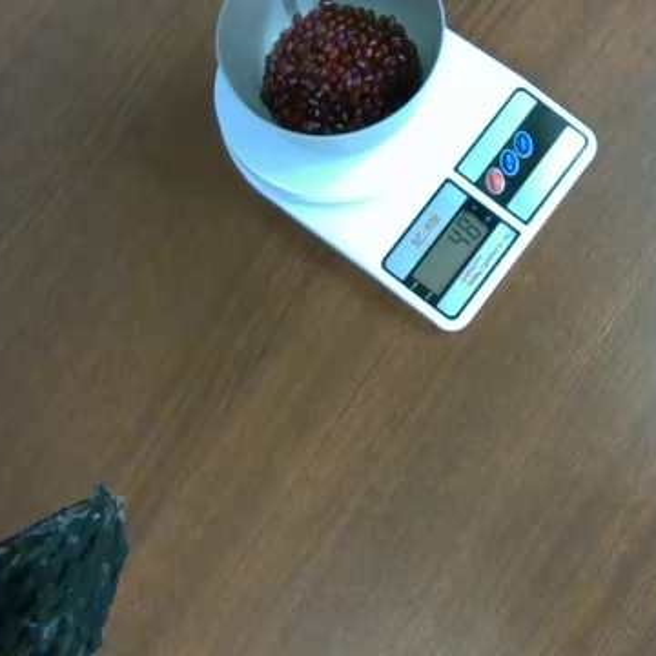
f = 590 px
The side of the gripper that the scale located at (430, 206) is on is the right.
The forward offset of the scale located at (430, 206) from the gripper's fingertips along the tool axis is 28 centimeters.
